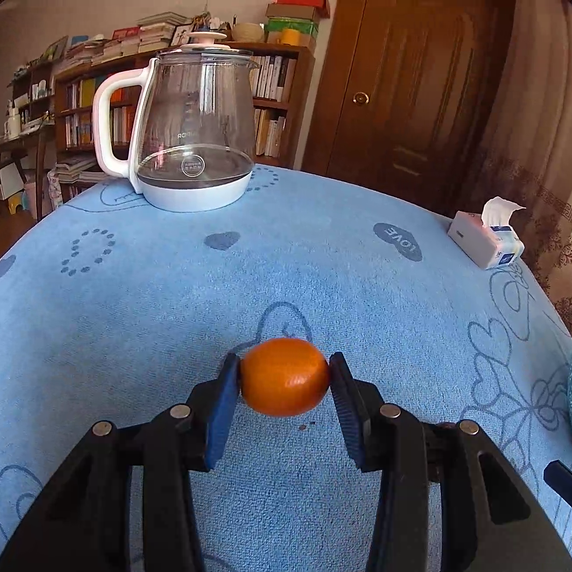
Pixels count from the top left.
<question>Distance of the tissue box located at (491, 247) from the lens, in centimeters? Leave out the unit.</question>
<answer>29.6</answer>
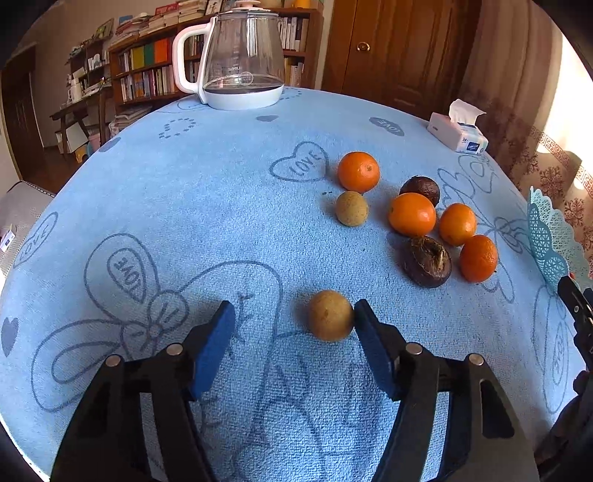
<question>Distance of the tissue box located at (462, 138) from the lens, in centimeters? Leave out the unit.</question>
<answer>31.1</answer>
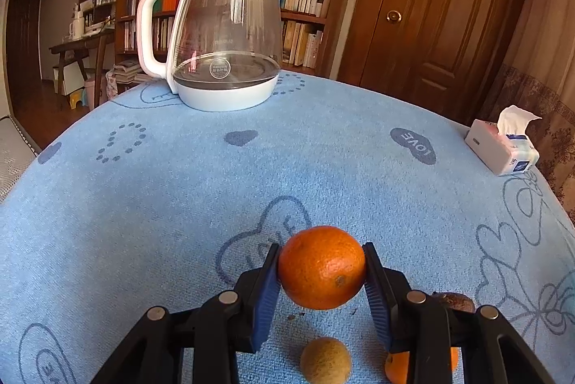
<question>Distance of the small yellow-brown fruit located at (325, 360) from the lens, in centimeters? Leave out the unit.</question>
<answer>9.5</answer>
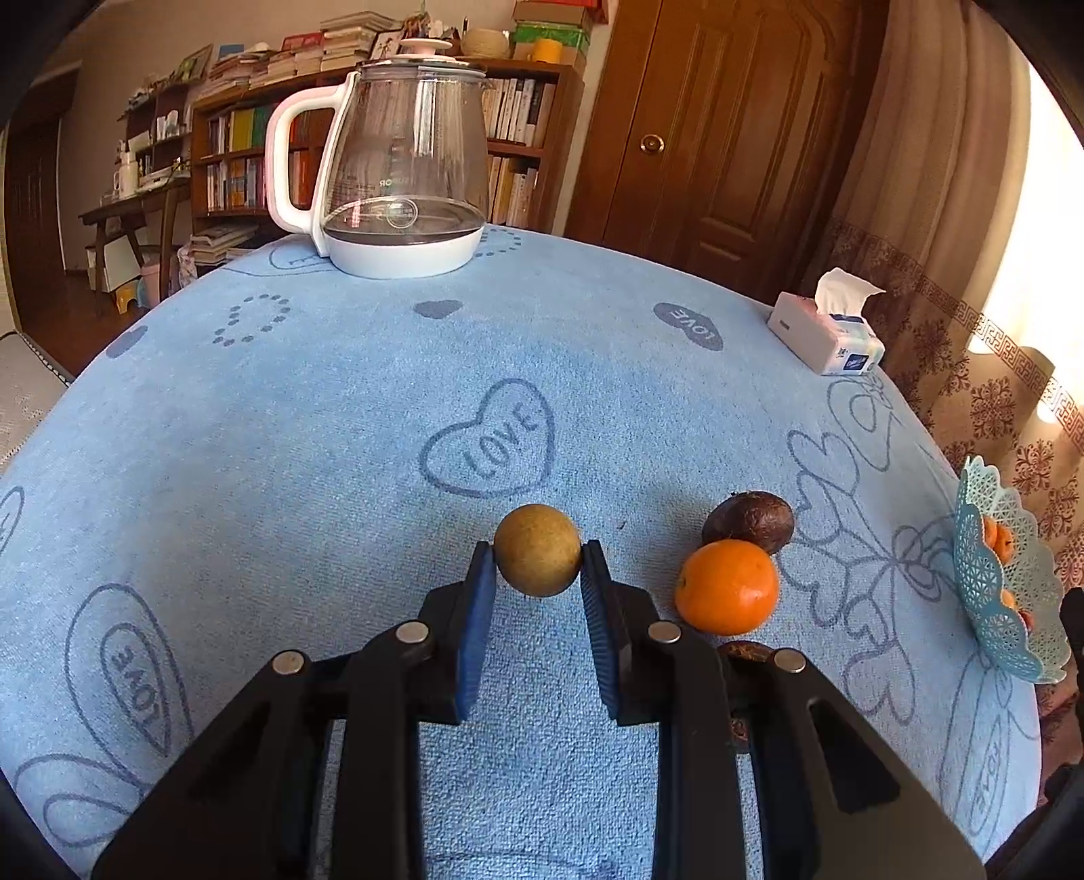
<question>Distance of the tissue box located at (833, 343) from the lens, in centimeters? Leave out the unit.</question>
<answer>31.7</answer>
